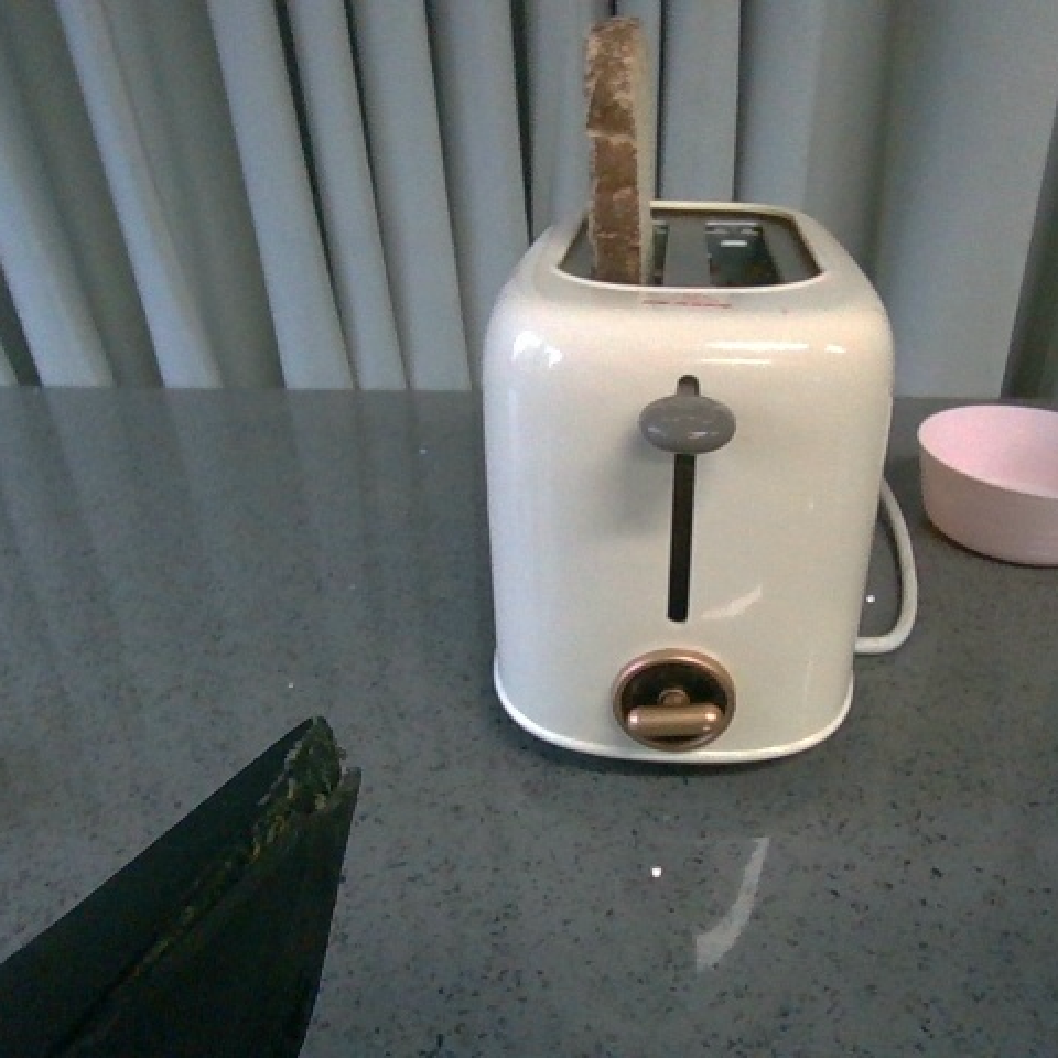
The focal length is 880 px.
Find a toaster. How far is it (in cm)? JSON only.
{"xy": [688, 424], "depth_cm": 21.4}
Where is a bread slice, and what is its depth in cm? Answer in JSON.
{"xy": [616, 60], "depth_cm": 28.0}
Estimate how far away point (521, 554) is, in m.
0.27
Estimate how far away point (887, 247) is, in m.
0.62
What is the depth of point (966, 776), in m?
0.31
